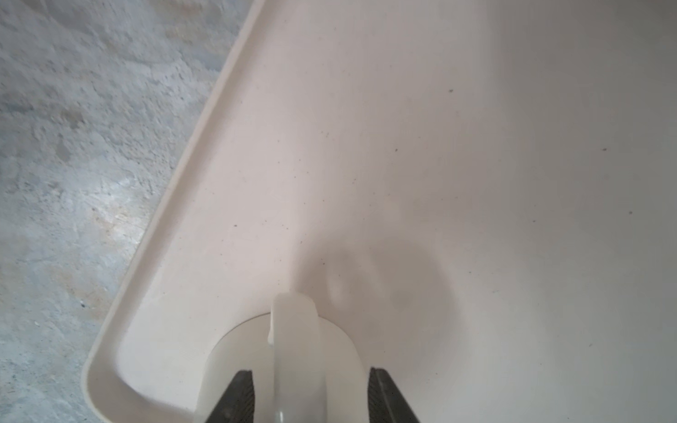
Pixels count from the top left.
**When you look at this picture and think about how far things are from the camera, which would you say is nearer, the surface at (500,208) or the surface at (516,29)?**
Measured from the camera, the closer of the surface at (500,208) and the surface at (516,29) is the surface at (516,29).

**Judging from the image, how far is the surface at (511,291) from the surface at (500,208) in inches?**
Straight-line distance, the surface at (511,291) to the surface at (500,208): 2.0 inches.

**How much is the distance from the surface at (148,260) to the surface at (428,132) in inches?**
distance from the surface at (148,260) to the surface at (428,132) is roughly 5.4 inches

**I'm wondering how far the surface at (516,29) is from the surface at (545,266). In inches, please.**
The surface at (516,29) lies at a distance from the surface at (545,266) of about 4.6 inches.

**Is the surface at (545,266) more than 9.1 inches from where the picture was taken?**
Nope

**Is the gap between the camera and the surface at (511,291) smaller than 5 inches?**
Nope

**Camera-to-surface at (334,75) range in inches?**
In this image, the depth of the surface at (334,75) is roughly 4.8 inches.

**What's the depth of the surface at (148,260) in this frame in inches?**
From the lens, the surface at (148,260) is about 5.3 inches away.

